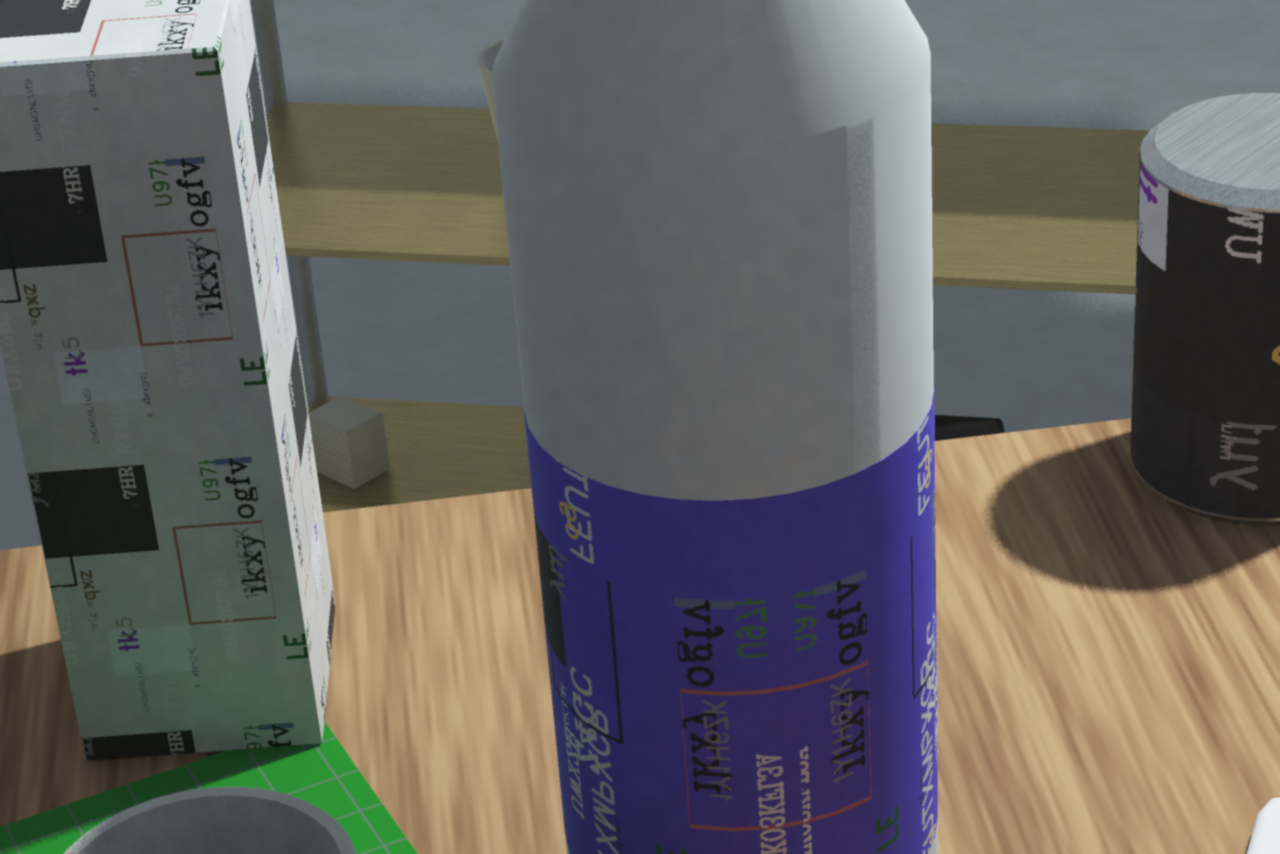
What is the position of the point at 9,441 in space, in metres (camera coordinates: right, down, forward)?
(-0.594, 0.014, 2.600)

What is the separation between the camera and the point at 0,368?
107.32 inches

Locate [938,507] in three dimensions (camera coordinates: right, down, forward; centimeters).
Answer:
(9.1, 2.4, 83.7)

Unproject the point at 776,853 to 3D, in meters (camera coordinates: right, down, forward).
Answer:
(0.030, 0.093, 0.602)

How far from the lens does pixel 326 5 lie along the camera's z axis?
3511 mm

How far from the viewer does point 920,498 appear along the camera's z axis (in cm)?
58.4

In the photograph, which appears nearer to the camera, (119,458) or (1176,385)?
(119,458)

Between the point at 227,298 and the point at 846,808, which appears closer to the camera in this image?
the point at 846,808

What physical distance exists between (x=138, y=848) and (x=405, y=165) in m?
1.329

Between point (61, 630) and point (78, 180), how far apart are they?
0.132 m

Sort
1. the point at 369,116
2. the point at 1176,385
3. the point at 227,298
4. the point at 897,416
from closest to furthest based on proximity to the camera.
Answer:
the point at 897,416, the point at 227,298, the point at 1176,385, the point at 369,116

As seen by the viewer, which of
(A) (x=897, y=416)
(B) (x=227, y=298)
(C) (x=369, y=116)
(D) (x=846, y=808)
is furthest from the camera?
(C) (x=369, y=116)

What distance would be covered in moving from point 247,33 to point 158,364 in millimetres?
89

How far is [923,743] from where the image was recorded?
617 mm

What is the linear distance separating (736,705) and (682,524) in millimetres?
46

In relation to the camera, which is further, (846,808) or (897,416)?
(846,808)

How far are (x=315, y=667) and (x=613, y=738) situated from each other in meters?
0.170

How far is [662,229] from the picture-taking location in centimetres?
52.6

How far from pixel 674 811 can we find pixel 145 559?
187 millimetres

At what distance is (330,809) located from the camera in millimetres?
727

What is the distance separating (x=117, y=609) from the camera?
72.6 cm

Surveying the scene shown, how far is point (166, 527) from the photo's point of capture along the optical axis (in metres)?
0.714

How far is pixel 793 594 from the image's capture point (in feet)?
1.866
